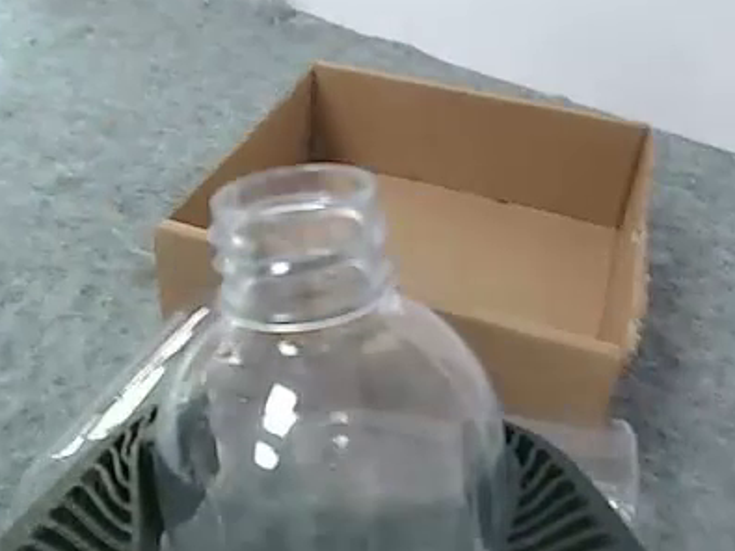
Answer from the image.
Q1. is the spot at (47,296) closer than 0.7 meters to the camera
True or false?
A1. true

Q2. Would you say the spot at (585,540) is behind the spot at (8,28), depth-wise, from the camera's view? True or false?
A2. false

Q3. Of the spot at (479,518) and the box at (456,246), which lies nearer to the camera?
A3. Of the spot at (479,518) and the box at (456,246), the one in front from the camera's view is the spot at (479,518).

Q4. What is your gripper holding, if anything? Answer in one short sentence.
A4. You are holding a clear plastic bottle.

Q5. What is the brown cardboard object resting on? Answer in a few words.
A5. On a mottled grey surface

Q6. distance camera the spot at (587,99)
A6. By my estimate, the spot at (587,99) is 0.537 meters from the camera.

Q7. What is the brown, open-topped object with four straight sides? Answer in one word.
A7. Box

